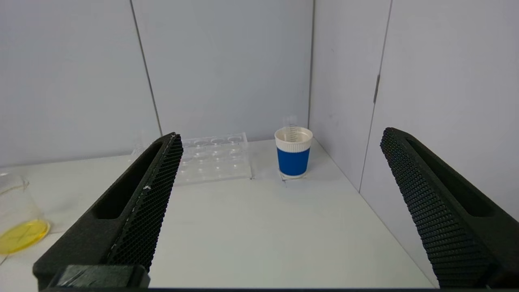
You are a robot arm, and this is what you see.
What's the biggest dimension of the cup at (292,150)? (in centimeters)
Answer: 10.9 cm
Before I do anything, I need to know how wide the cup at (292,150) is. (in centimeters)
Answer: 6.3 cm
please estimate depth for the cup at (292,150)
(in centimeters)
Answer: 51.3 cm
